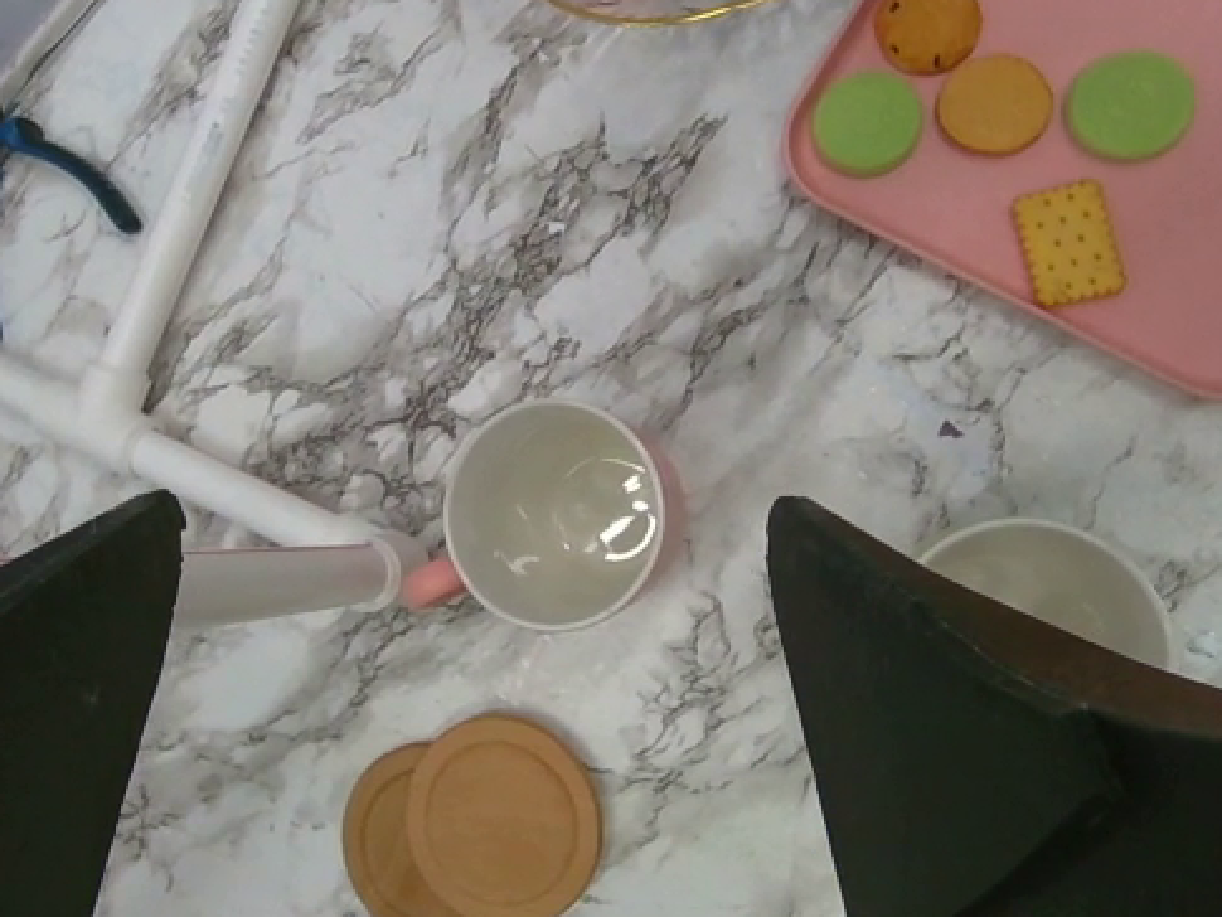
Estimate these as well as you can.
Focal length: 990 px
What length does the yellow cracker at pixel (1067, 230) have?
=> 47 mm
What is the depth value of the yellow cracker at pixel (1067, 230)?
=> 393 mm
